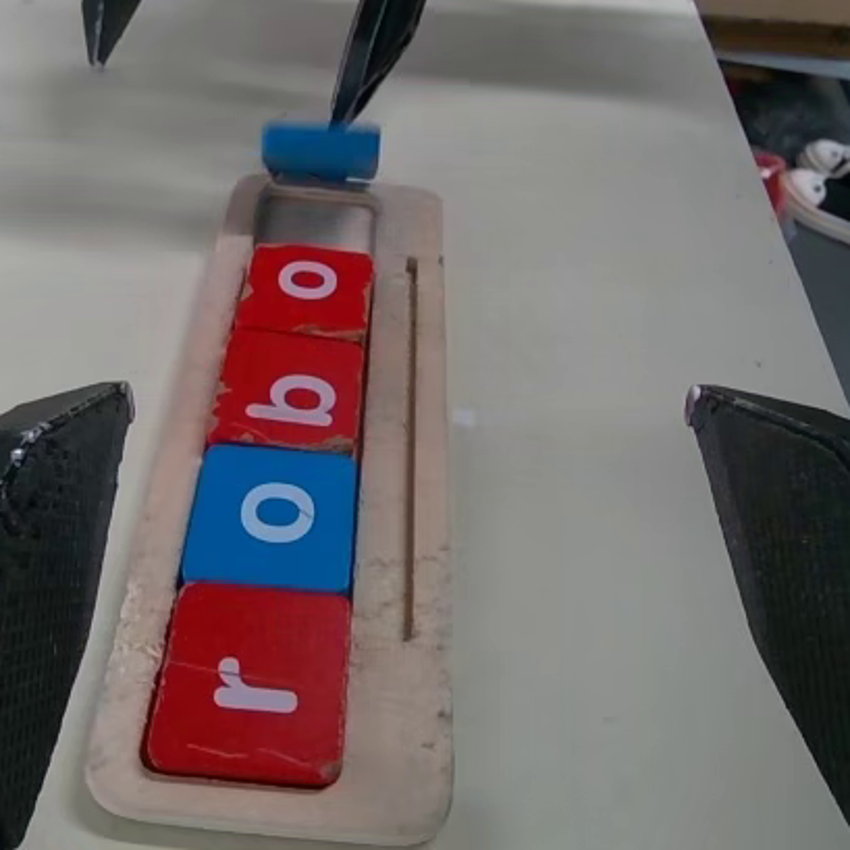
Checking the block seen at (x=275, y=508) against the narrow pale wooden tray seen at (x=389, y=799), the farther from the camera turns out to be the block.
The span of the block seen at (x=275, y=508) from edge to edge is 31 mm.
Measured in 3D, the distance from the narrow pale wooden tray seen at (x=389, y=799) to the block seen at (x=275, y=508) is 53 mm.
